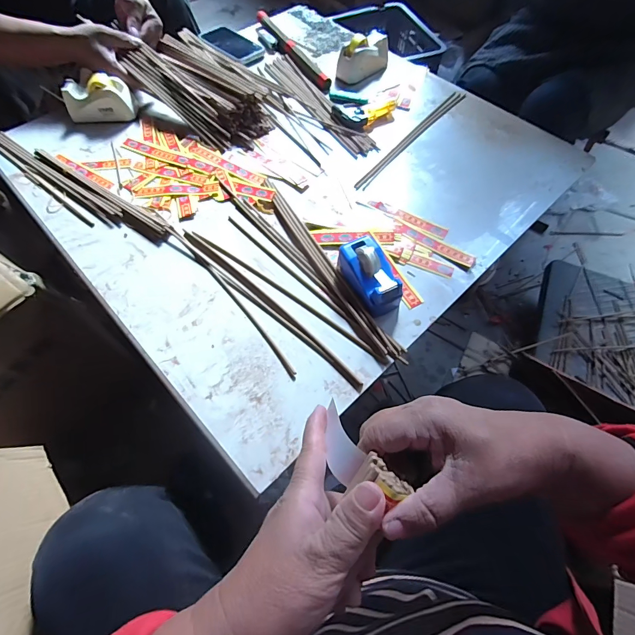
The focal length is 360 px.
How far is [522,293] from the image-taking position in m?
1.01

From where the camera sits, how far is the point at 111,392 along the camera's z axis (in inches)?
29.56

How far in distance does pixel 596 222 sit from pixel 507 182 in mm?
739

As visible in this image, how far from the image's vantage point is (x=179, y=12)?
88.9cm

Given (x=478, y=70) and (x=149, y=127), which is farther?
(x=478, y=70)

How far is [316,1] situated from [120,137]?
66.19 inches

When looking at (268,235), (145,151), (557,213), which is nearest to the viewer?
(268,235)

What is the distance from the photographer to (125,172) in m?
0.62

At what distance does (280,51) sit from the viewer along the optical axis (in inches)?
31.49

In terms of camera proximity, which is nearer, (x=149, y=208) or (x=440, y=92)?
(x=149, y=208)

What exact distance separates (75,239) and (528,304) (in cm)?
105.4

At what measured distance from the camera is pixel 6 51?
0.67 m

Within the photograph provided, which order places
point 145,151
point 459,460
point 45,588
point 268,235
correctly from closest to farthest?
point 459,460 < point 45,588 < point 268,235 < point 145,151

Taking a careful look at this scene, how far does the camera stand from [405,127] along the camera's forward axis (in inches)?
26.88

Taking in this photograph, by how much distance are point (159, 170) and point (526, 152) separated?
2.131ft

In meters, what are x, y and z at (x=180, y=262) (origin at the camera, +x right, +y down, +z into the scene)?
(-0.201, -0.082, 0.531)

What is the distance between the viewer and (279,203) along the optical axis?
1.884 ft

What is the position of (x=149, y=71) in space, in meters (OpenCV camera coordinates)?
(-0.309, -0.453, 0.663)

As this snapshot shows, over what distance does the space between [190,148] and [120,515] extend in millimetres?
569

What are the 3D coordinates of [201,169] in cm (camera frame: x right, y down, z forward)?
(-19.7, -25.1, 61.3)

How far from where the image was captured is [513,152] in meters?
0.65

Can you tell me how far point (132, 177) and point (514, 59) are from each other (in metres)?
0.79

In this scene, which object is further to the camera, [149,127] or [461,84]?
[461,84]
